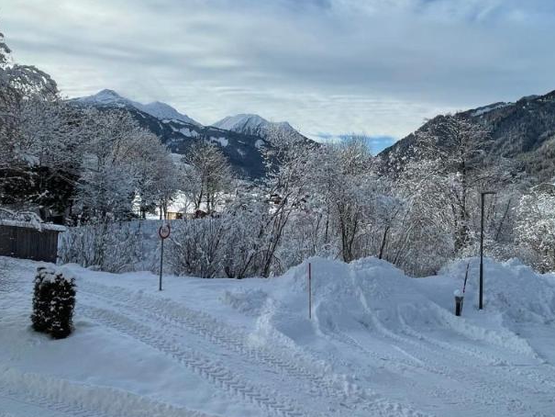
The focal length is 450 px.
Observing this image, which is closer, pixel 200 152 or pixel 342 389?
pixel 342 389

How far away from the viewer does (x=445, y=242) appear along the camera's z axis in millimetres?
23995

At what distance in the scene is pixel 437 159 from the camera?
2497 centimetres

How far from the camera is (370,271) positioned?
1229 cm

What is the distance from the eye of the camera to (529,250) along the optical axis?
25806 millimetres

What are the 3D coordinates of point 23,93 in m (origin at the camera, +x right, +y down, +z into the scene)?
(-5.15, -2.35, 8.90)

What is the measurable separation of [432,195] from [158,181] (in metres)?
29.3

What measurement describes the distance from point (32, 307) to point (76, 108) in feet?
76.2

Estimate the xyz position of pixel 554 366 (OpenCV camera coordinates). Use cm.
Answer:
(553, 311, 944)

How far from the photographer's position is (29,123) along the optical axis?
9.65 metres

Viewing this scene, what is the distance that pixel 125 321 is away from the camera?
9.27m

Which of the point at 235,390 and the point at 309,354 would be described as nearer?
the point at 235,390

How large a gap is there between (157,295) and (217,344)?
2.99 m

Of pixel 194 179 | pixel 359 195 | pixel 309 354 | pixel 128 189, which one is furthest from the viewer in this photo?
pixel 194 179

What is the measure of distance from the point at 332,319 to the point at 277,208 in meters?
9.69

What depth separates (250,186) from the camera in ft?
72.8

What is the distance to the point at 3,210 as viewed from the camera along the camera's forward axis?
9.12 m

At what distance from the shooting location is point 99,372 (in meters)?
7.30

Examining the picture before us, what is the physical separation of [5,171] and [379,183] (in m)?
17.4

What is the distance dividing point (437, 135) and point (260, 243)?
44.6ft

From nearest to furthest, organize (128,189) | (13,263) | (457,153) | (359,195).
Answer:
(13,263) < (359,195) < (457,153) < (128,189)

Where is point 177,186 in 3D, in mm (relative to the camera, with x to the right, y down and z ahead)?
(-10882, -2464, 48826)
